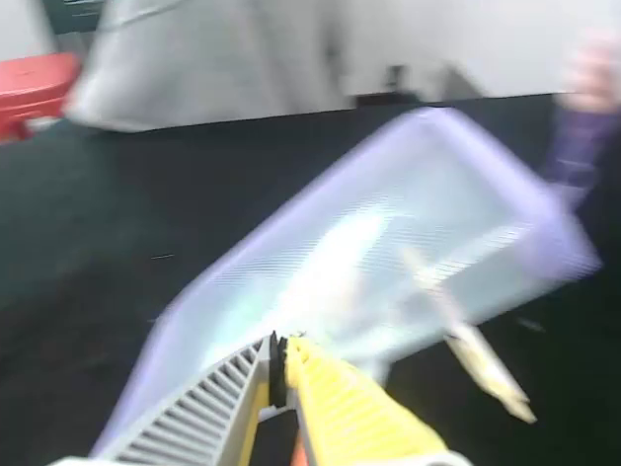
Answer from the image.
I'm trying to figure out if pixel column 564, row 414 or pixel column 310, row 404 is closer to the camera. Which?
Answer:
Pixel column 310, row 404
Depth reading at pixel column 550, row 421?
Answer:
25.9 centimeters
Find the depth of pixel column 319, row 390.
Answer:
10.0 centimeters
how far away is pixel column 319, row 365 from the camera in this shot
Answer:
10.8 centimeters
